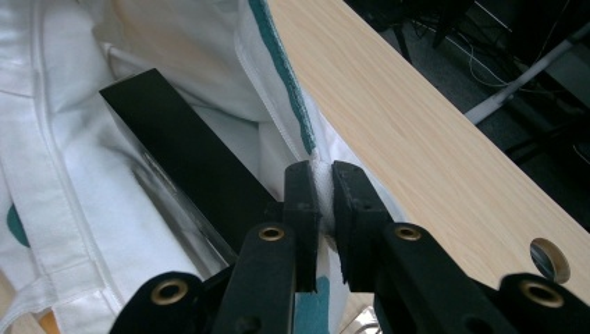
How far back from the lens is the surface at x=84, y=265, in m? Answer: 0.204 m
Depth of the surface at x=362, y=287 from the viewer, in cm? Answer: 8.1 cm
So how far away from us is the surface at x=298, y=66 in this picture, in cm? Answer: 38.3 cm
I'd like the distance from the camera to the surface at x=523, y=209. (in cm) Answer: 36.2 cm
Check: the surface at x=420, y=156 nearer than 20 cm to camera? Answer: No
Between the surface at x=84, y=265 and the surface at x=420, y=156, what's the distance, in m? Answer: 0.343 m
